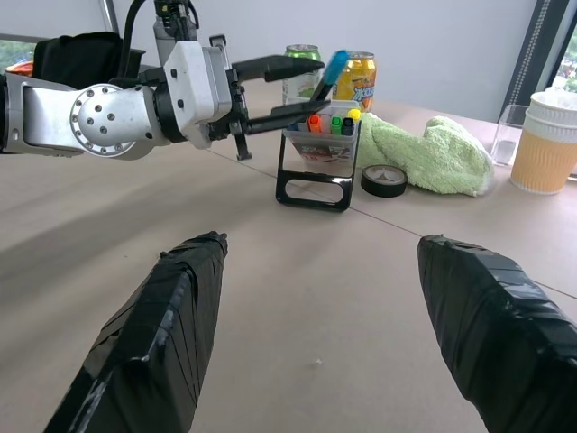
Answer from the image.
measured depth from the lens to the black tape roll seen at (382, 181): 37 centimeters
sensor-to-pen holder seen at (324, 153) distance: 37 centimeters
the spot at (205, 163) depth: 44 centimeters
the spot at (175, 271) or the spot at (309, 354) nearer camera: the spot at (175, 271)
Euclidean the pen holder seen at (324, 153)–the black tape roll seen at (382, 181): 7 centimeters
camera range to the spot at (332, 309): 25 centimeters
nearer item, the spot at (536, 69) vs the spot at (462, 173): the spot at (462, 173)
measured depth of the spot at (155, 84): 27 centimeters
